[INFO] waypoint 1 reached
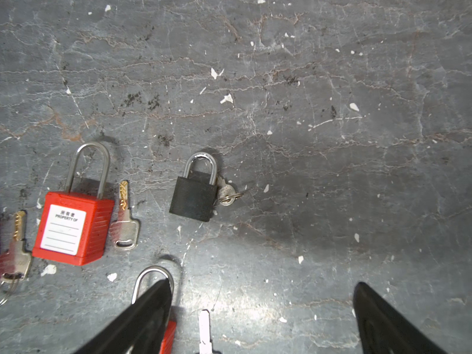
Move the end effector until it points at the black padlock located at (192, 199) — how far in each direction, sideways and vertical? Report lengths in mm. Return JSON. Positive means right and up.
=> {"right_mm": -53, "up_mm": 1}
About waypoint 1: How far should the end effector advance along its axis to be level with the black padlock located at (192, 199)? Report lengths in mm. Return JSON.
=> {"value_mm": 72}
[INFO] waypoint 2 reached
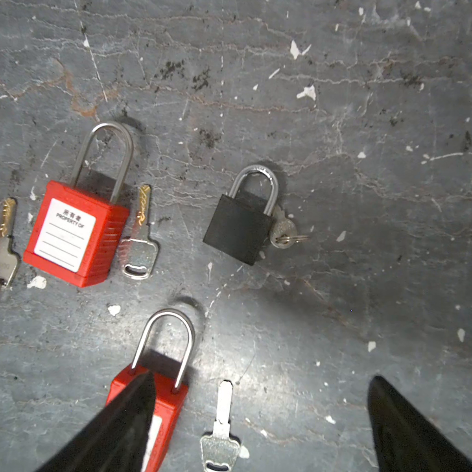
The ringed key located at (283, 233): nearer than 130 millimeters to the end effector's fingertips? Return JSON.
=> {"value": true}
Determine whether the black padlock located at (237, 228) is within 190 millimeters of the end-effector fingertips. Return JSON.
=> {"value": true}
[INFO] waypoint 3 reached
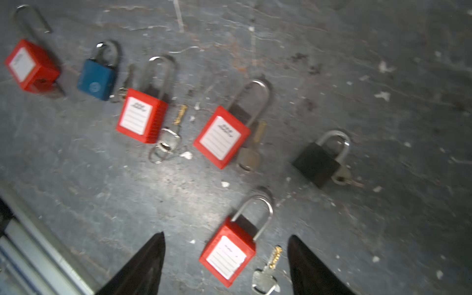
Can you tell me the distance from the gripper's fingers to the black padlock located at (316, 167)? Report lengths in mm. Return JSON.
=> {"value_mm": 109}
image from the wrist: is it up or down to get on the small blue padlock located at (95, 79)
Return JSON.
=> {"value": "up"}
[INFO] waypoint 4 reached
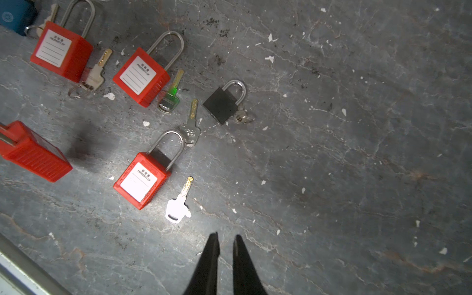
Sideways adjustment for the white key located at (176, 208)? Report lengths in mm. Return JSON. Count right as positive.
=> {"right_mm": -56}
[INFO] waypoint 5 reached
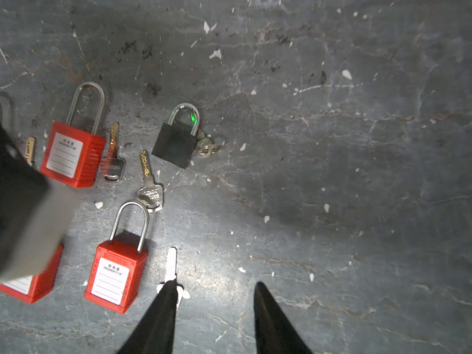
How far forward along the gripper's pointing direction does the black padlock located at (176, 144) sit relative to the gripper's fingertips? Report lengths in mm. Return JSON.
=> {"value_mm": 102}
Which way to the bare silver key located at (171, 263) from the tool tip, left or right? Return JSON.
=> {"value": "left"}
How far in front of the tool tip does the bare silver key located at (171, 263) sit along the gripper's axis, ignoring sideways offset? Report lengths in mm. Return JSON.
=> {"value_mm": 67}
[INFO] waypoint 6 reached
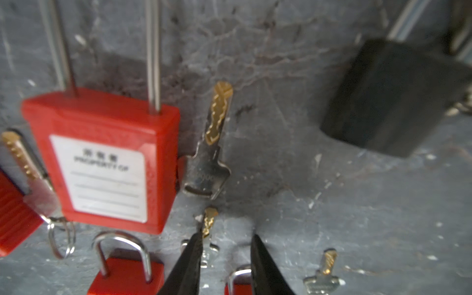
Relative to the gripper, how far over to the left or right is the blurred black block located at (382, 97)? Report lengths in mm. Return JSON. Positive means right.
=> {"right_mm": 49}
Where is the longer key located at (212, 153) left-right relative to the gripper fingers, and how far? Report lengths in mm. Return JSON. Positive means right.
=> {"right_mm": -5}
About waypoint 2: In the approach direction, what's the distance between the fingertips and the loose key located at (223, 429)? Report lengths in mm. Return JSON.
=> {"value_mm": 32}
